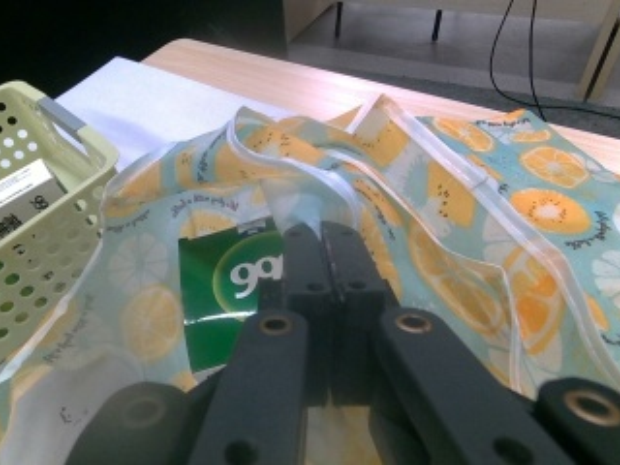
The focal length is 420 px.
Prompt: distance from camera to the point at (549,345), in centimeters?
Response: 21.7 centimeters

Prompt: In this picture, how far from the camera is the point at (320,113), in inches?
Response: 16.9 inches

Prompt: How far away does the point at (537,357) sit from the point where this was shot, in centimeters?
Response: 21.6 centimeters

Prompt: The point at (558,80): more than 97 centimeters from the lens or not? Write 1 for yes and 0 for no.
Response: 1

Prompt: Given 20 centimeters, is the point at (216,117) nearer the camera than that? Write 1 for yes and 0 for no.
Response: 0

